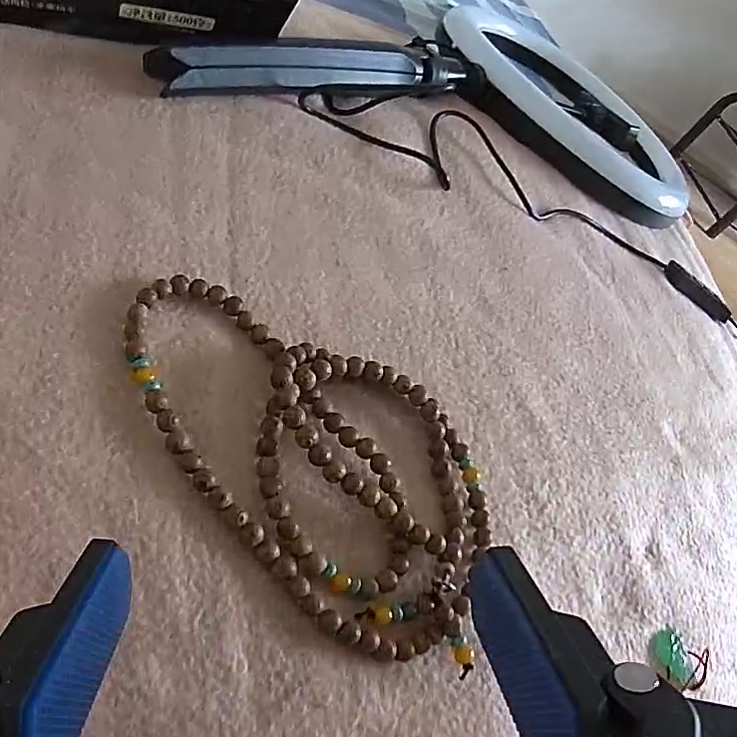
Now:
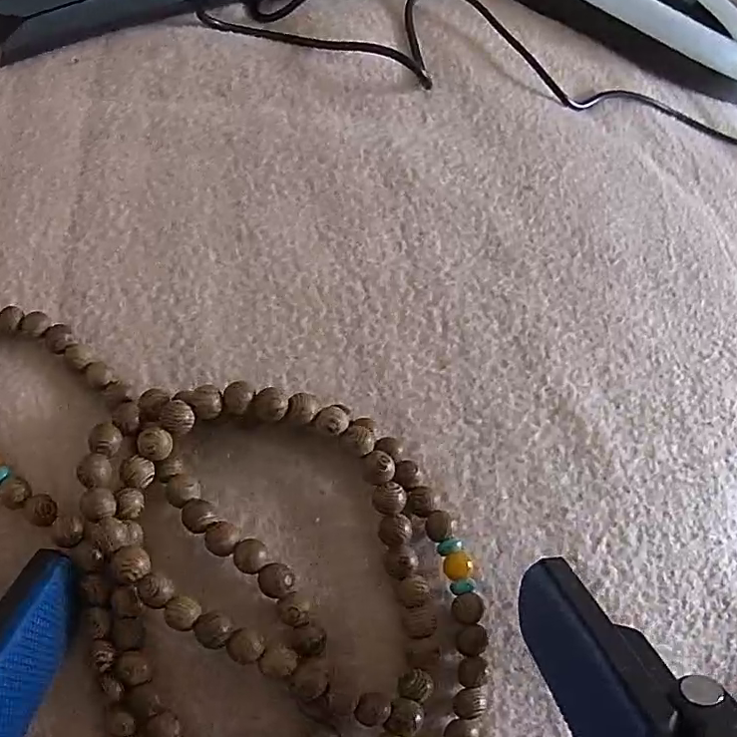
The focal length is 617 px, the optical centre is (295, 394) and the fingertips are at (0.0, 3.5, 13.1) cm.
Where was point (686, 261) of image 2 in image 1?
[600, 333]
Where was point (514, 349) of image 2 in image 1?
[494, 365]
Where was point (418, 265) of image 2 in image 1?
[440, 305]
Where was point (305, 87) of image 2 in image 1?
[370, 172]
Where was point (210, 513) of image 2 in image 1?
[343, 421]
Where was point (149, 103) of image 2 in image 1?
[270, 158]
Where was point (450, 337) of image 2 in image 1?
[459, 351]
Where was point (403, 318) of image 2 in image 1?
[433, 335]
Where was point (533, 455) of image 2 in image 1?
[506, 426]
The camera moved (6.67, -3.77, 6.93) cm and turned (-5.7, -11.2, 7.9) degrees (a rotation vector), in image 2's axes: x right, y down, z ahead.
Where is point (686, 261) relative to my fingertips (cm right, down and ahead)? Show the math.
Match in image 1: (600, 333)
Lens distortion: too large to triangulate
Depth by eye ≈ 17.9 cm
Right of the camera ≈ 13.6 cm
Down from the camera ≈ -4.6 cm
From the fingertips = (right, down, depth) - fingertips = (13.6, -4.6, 17.9) - (0.0, 3.5, 13.1) = (13.6, -8.1, 4.8) cm
Between the fingers? no
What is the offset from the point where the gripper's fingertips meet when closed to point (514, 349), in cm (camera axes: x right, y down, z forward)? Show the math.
Match in image 1: (494, 365)
Lens distortion: small
Without the rotation = (494, 365) rotated by (5.7, 11.2, -7.9) degrees = (630, 259)
Shift in x = 630 - 514 = 116 px
Pixels from centre = 630 - 295 = 335 px
Depth = (focal length · move right - pixels from centre · move ahead) / shift = (617 · 6.67 - 335 · 6.93) / 116 = (4115.39 - 2321.55) / 116 = 1793.84 / 116 = 15.5 cm
Right of the camera ≈ 5.8 cm
Down from the camera ≈ -1.2 cm
From the fingertips = (right, down, depth) - fingertips = (5.8, -1.2, 15.5) - (0.0, 3.5, 13.1) = (5.8, -4.7, 2.4) cm
Between the fingers? no
